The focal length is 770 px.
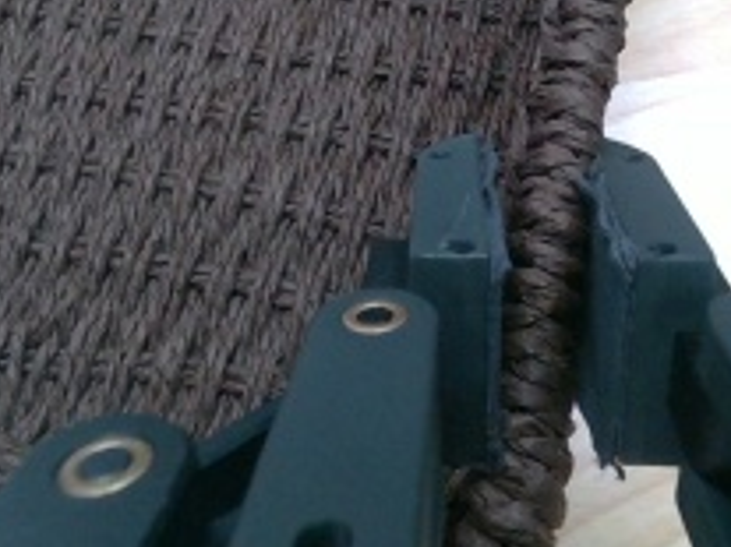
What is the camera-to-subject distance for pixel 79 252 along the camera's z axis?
0.201m

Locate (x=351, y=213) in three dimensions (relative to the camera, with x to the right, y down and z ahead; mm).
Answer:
(-3, -15, 192)

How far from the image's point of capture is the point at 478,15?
20.6cm

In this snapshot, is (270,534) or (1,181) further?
(1,181)

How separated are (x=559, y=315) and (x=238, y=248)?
4.35 inches

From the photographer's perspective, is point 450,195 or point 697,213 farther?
point 697,213

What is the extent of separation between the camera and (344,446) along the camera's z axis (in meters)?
0.062

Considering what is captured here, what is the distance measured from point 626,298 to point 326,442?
1.49 inches

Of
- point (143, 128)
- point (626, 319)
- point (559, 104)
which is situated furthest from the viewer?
point (143, 128)

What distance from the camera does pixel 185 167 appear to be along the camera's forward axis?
0.205 metres

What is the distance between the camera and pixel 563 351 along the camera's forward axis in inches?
3.87

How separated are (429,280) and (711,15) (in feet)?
0.647

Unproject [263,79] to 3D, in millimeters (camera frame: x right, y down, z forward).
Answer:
(-27, -53, 210)

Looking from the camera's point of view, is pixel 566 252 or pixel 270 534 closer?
pixel 270 534

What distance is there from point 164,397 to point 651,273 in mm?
132

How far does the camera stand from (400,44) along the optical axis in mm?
207

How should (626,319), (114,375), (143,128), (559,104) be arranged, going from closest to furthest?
(626,319) < (559,104) < (114,375) < (143,128)

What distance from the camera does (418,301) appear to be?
0.266 ft

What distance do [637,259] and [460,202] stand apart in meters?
0.024

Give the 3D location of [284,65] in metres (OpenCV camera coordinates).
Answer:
(-0.021, -0.057, 0.211)

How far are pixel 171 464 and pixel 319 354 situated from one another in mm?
16

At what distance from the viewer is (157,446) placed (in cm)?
6.6

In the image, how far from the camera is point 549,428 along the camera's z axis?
0.311 feet
